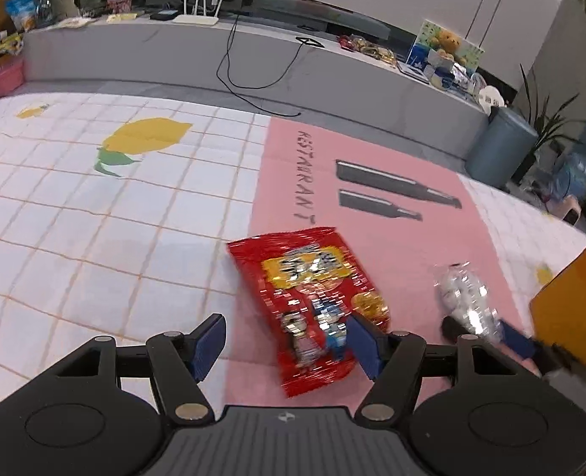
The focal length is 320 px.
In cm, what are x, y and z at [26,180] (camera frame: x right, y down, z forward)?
(-26.5, -6.0, 22.9)

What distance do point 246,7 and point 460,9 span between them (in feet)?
3.508

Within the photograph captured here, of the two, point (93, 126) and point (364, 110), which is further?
point (364, 110)

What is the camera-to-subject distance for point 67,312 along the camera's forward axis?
0.555 feet

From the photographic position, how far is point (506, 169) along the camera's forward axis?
127.4 centimetres

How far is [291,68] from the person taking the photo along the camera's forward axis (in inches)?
48.16

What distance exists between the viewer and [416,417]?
56mm

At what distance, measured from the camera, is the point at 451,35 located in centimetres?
120.8

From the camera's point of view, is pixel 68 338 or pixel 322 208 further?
pixel 322 208

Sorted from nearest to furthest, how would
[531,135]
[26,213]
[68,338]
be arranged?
[68,338], [26,213], [531,135]

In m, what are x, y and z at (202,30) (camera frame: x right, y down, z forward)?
(-0.372, -0.873, 1.084)

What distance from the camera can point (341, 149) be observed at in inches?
15.08

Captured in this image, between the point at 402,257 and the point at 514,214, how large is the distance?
292 mm

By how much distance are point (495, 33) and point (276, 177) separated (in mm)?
1740

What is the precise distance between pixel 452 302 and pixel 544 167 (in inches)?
91.73

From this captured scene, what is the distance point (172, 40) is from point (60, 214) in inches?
49.60

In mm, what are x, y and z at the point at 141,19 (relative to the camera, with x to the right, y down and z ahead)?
(-683, -1004, 1068)

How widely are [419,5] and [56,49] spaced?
5.921ft

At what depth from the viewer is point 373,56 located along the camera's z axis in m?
1.301

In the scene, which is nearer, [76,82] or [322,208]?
[322,208]

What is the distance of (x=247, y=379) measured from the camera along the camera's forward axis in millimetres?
179

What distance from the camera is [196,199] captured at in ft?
0.881

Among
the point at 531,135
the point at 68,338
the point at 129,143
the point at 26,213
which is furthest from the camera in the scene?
the point at 531,135
